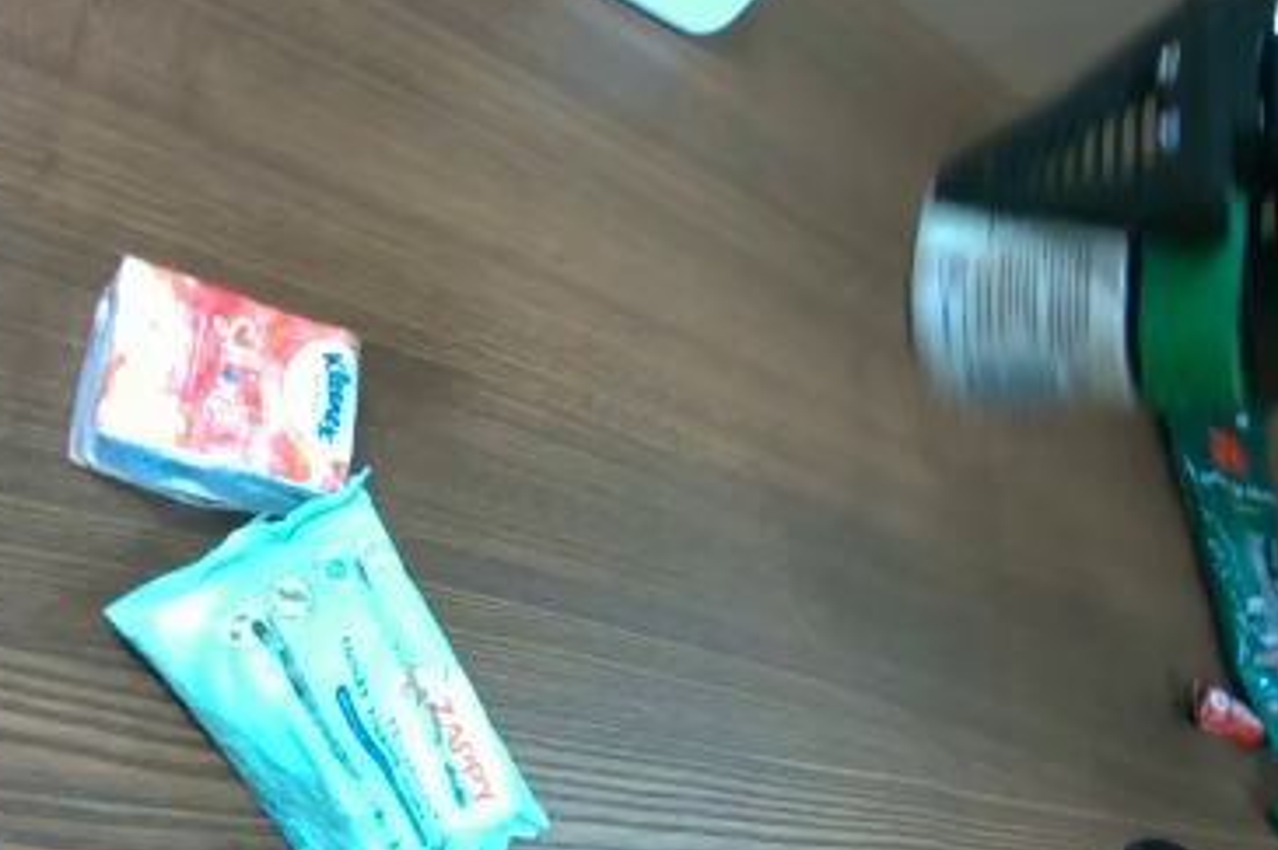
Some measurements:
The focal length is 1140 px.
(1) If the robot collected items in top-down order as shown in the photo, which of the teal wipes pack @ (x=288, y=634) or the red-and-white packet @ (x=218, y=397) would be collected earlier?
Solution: the red-and-white packet
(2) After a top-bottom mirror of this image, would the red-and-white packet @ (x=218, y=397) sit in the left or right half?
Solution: left
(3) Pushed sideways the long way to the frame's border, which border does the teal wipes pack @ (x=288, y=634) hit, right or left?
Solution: right
